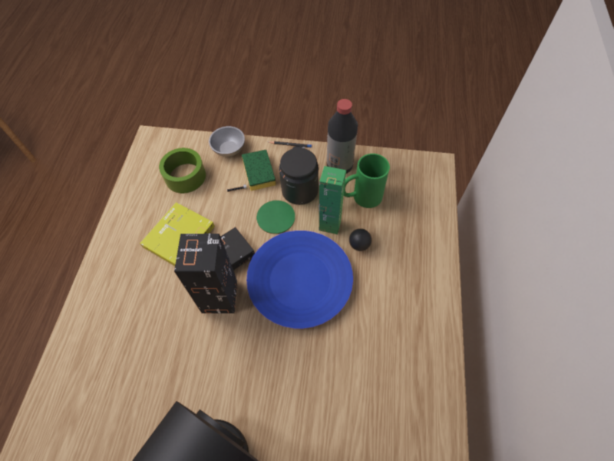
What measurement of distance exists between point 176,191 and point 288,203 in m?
0.262

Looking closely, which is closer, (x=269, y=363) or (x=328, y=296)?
(x=269, y=363)

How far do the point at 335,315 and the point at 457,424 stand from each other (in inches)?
11.31

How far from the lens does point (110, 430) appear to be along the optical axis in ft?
2.546

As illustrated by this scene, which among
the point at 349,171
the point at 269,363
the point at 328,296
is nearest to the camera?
the point at 269,363

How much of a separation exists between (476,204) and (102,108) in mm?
2148

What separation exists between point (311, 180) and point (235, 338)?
35.8 cm

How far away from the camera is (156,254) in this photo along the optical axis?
0.937 meters

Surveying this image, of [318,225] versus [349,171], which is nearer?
[318,225]

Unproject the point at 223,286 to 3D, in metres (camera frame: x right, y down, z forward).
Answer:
(-0.147, 0.099, 0.775)

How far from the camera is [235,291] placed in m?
0.889

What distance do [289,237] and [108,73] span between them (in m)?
2.203

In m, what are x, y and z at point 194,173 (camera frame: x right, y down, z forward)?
(-0.255, -0.130, 0.997)

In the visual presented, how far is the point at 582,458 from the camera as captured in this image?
55.0 centimetres

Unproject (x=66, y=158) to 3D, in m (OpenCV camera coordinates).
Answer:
(-1.241, -0.370, 2.270)

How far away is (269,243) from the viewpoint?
936mm

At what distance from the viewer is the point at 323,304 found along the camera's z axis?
878 mm

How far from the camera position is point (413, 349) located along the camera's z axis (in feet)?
2.753

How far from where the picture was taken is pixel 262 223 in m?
0.979

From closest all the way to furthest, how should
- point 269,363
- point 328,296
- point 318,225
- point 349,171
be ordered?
point 269,363 → point 328,296 → point 318,225 → point 349,171

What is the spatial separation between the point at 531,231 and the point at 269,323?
0.509 metres

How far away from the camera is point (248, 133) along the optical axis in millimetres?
2339

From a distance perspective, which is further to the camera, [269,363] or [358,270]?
[358,270]
